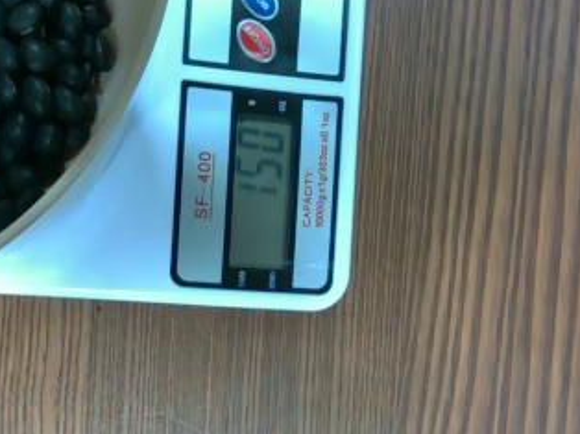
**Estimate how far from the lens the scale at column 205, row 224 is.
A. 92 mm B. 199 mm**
B

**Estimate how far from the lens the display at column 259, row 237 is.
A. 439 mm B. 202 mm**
B

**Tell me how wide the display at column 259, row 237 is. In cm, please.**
1.9 cm

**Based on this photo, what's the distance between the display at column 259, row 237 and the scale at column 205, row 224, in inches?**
0.7 in

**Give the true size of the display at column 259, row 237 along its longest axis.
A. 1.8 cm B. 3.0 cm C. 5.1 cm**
C

